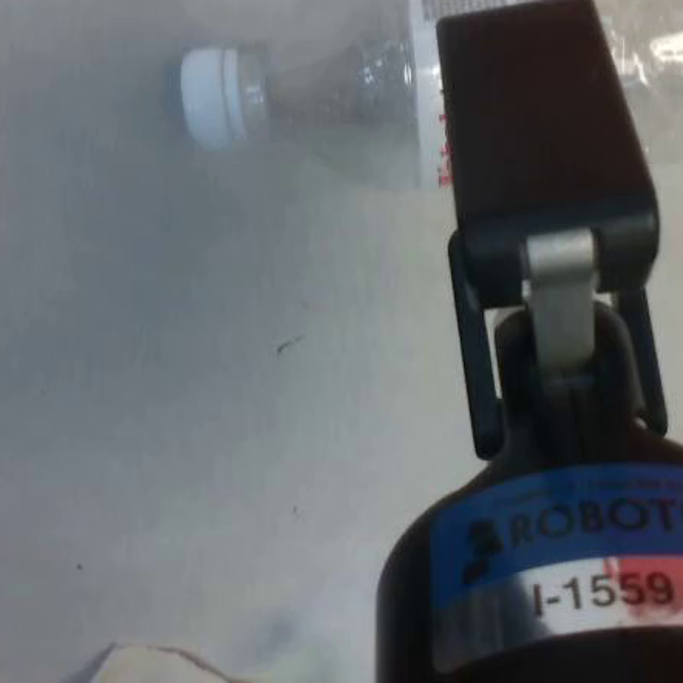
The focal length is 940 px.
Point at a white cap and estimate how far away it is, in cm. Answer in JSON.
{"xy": [210, 71], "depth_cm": 29.6}
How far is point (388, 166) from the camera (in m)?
0.299
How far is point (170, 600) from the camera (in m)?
0.565
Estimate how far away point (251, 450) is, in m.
0.477
